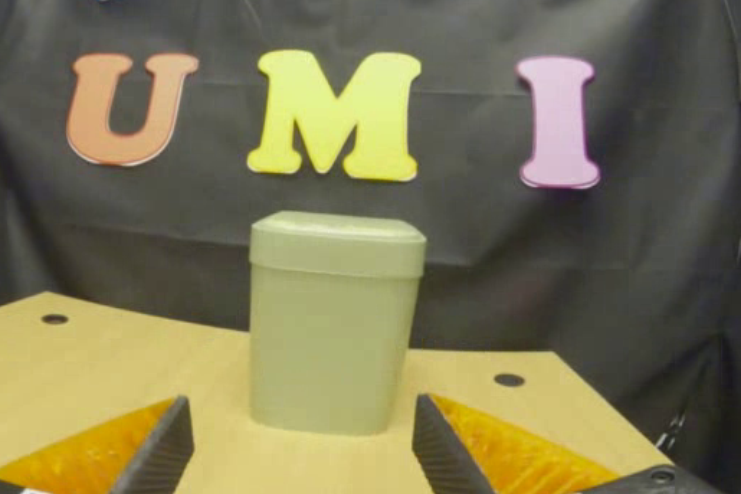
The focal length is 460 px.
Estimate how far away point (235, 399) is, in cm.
61.4
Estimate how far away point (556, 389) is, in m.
0.646
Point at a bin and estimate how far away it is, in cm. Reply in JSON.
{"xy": [333, 327], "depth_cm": 51.1}
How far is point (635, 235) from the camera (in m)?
0.778
